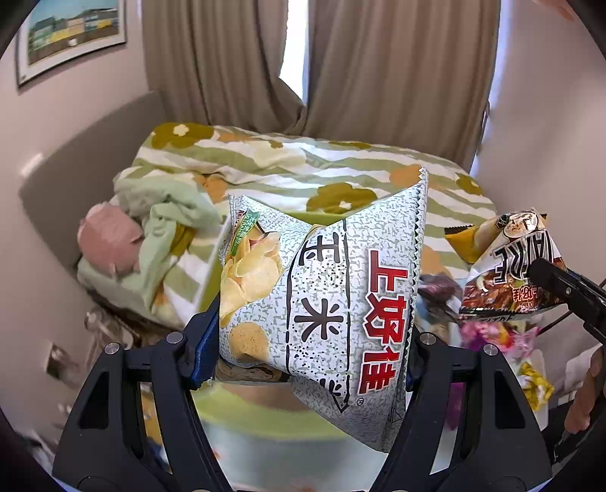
What distance separates pixel x=239, y=255 from the camera?
1. 15.9 centimetres
2. 8.1 centimetres
3. 31.1 centimetres
=> 2
Measure how far pixel x=183, y=289 and the big grey-and-white speckled chip bag at x=326, y=303 are from each other.
1. 213.3 centimetres
2. 33.8 centimetres
3. 115.4 centimetres
4. 62.4 centimetres
=> 4
Tell me: pixel x=357, y=65 or the big grey-and-white speckled chip bag at x=326, y=303, which is nearer the camera?
1. pixel x=357, y=65
2. the big grey-and-white speckled chip bag at x=326, y=303
=> 2
At what distance from the camera does pixel x=447, y=330 appear?
1. 31.3 centimetres
2. 11.5 centimetres
3. 19.0 centimetres
4. 51.8 centimetres
=> 1
